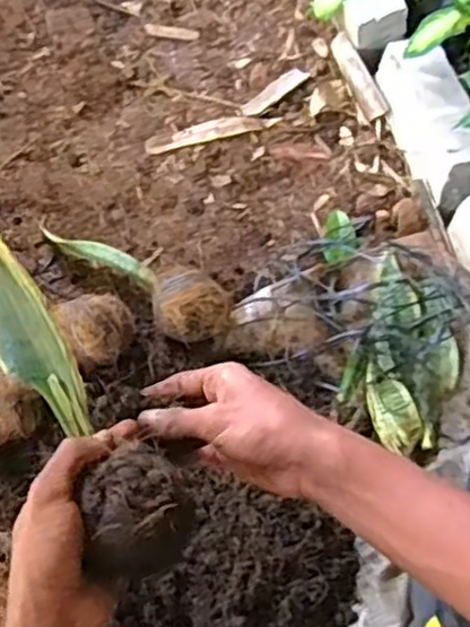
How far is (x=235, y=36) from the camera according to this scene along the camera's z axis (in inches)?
54.62

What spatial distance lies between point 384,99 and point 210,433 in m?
0.857

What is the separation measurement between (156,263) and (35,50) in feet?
1.606

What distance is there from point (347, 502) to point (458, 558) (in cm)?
7.0

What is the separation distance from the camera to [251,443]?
1.584ft

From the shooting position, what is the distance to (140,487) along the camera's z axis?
451mm

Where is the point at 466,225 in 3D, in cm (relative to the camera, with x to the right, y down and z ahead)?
(31.8, -12.2, 107.9)

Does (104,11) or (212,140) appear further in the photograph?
(104,11)

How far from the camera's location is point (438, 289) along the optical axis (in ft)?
3.411

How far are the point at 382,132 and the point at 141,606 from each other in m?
0.781

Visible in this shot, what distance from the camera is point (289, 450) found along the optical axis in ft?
1.567

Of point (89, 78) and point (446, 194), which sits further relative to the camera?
point (89, 78)

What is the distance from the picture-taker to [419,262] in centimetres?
106.8

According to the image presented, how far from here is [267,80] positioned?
1.333 meters

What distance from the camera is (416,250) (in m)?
1.075

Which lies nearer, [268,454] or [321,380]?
[268,454]

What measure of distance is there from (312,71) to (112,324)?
0.604 metres

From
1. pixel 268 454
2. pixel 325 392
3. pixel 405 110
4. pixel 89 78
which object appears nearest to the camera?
pixel 268 454

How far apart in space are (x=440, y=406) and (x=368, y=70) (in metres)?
0.550

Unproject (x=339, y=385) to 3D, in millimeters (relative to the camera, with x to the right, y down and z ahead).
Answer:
(140, 97, 1042)

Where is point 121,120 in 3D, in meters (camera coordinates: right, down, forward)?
(-0.190, -0.323, 1.283)

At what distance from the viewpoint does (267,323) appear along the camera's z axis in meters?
1.049

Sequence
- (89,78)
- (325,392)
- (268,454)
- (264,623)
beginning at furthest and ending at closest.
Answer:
(89,78)
(325,392)
(264,623)
(268,454)
